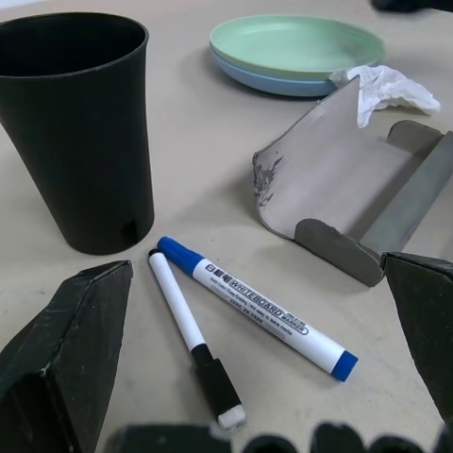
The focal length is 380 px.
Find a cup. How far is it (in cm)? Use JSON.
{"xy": [63, 122], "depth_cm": 14.5}
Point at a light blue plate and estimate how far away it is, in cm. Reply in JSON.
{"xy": [268, 84], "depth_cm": 33.1}
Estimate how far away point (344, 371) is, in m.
0.158
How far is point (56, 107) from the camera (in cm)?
14.0
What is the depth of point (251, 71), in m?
0.330
